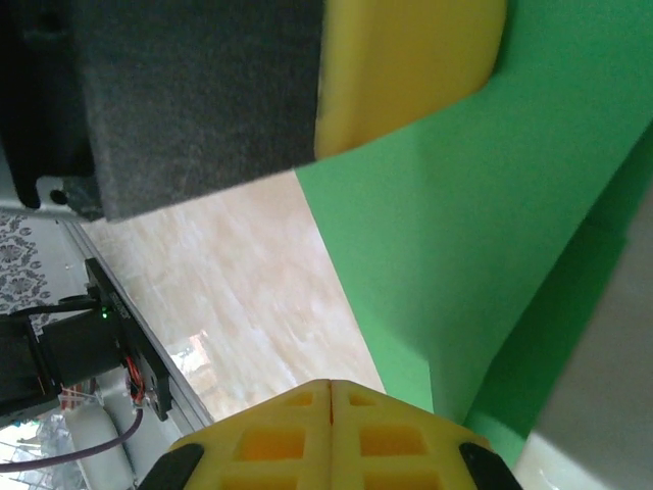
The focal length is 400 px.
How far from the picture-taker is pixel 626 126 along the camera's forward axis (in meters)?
0.060

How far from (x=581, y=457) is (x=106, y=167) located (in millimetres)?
102

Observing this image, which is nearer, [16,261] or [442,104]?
[442,104]

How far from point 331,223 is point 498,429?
2.70 inches

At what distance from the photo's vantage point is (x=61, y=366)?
34.6 cm

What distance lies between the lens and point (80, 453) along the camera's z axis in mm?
354

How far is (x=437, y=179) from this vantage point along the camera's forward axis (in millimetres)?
88

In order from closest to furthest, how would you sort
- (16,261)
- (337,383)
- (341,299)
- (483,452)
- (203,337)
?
(483,452) < (337,383) < (341,299) < (203,337) < (16,261)

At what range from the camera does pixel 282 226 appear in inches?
5.51

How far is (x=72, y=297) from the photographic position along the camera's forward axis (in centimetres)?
42.8

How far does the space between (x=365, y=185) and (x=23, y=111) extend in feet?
0.236

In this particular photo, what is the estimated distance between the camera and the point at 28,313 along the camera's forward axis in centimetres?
35.7

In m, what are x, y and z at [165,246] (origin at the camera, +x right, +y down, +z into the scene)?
(-0.097, -0.002, 0.241)

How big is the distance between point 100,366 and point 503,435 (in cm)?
38.0

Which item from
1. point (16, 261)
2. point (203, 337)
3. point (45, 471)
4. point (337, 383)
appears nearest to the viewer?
point (337, 383)

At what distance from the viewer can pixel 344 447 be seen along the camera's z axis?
6.3cm

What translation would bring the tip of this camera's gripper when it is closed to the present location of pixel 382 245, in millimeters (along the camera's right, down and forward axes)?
(14, -36, 13)

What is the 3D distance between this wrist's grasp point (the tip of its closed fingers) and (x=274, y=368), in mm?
86

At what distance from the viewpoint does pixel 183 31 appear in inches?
1.89

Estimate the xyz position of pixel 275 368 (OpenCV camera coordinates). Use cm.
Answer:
(-2.2, 5.2, 17.4)

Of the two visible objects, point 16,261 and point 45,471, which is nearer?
point 16,261

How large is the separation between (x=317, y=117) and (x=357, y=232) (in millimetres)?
61

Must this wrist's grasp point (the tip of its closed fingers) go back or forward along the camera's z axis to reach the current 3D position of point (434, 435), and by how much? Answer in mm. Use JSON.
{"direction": "back", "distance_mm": 27}

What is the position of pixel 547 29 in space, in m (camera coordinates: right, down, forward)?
(0.036, -0.036, 0.064)

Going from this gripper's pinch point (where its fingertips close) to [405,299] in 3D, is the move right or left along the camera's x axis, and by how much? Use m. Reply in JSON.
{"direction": "right", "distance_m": 0.020}

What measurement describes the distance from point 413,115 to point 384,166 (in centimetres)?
3.7
